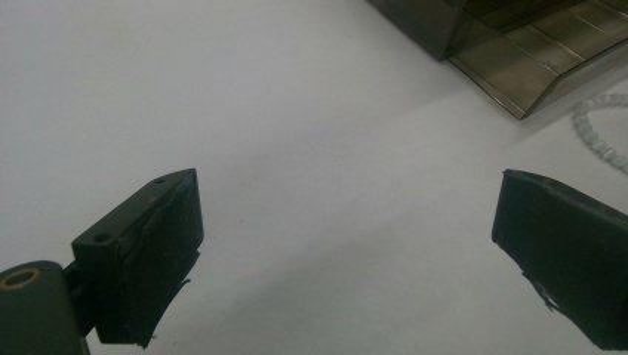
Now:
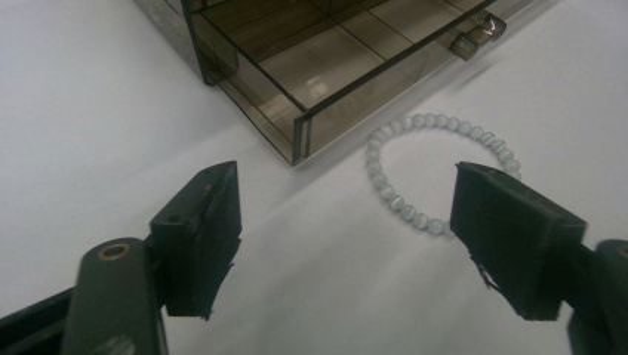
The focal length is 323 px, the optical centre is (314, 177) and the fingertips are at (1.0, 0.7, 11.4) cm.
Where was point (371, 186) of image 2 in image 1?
[582, 141]
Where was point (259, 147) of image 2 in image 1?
[487, 106]
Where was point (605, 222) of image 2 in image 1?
out of view
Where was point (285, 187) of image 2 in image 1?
[511, 136]
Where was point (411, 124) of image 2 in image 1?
[609, 101]
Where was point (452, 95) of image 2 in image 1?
out of view
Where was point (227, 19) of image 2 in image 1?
[479, 8]
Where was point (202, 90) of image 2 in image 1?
[431, 64]
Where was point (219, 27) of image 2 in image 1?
[474, 12]
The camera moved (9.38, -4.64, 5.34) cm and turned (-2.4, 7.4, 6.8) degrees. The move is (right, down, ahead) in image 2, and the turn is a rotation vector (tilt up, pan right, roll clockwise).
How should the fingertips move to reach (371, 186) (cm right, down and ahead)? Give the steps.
Match in image 1: (582, 141)
Lens distortion: small
With the camera's turn undone = (582, 141) rotated by (2.4, -7.4, -6.8) degrees = (514, 104)
Disparity in x = 514 - 371 = 143 px
Pixels from centre = 514 - 314 = 200 px
Depth = (focal length · move right - pixels from centre · move ahead) / disparity = (323 · 9.38 - 200 · 5.34) / 143 = (3029.74 - 1068) / 143 = 1961.74 / 143 = 13.7 cm
Right of the camera = (x - centre x) · depth / focal length = (371 - 314) · 13.7 / 323 = 2.4 cm
Down from the camera = (y - centre y) · depth / focal length = (186 - 177) · 13.7 / 323 = 0.4 cm
Offset = (right, down, depth) - fingertips = (2.4, 0.4, 13.7) - (1.0, 0.7, 11.4) = (1.4, -0.3, 2.3) cm
Would the fingertips close on that exact spot? no
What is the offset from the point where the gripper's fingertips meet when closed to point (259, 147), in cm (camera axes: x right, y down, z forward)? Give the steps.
Match in image 1: (487, 106)
Lens distortion: small
With the camera's turn undone = (487, 106) rotated by (2.4, -7.4, -6.8) degrees = (428, 79)
Disparity in x = 428 - 259 = 169 px
Pixels from centre = 428 - 314 = 114 px
Depth = (focal length · move right - pixels from centre · move ahead) / disparity = (323 · 9.38 - 114 · 5.34) / 169 = (3029.74 - 608.76) / 169 = 2420.98 / 169 = 14.3 cm
Right of the camera = (x - centre x) · depth / focal length = (259 - 314) · 14.3 / 323 = -2.4 cm
Down from the camera = (y - centre y) · depth / focal length = (147 - 177) · 14.3 / 323 = -1.3 cm
Offset = (right, down, depth) - fingertips = (-2.4, -1.3, 14.3) - (1.0, 0.7, 11.4) = (-3.4, -2.0, 2.9) cm
Would the fingertips close on that exact spot? no
